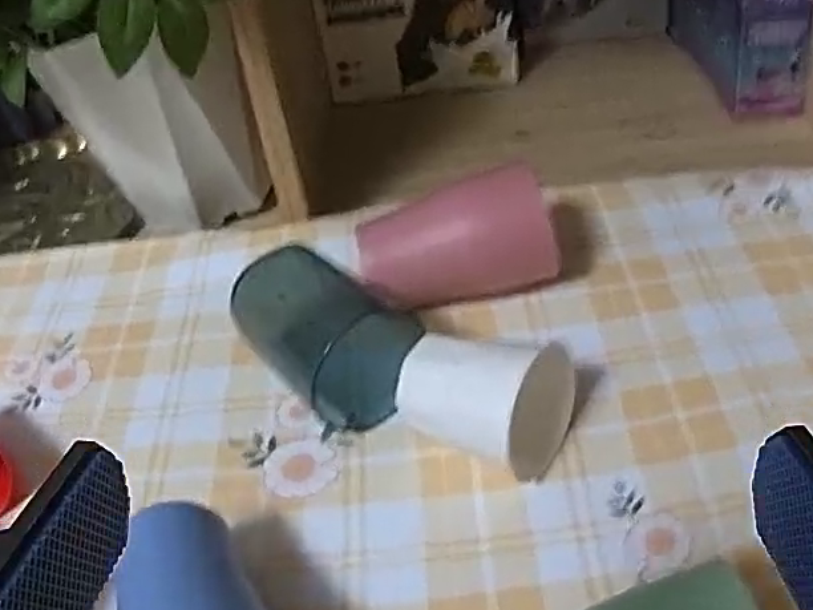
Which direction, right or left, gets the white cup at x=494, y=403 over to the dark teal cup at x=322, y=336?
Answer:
left
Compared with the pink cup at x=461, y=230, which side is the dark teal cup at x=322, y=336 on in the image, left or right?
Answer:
left
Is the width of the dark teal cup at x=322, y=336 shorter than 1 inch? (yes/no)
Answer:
no
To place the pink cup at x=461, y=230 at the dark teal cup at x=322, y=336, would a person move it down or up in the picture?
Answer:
down
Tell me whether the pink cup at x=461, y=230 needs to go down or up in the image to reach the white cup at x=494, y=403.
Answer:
down
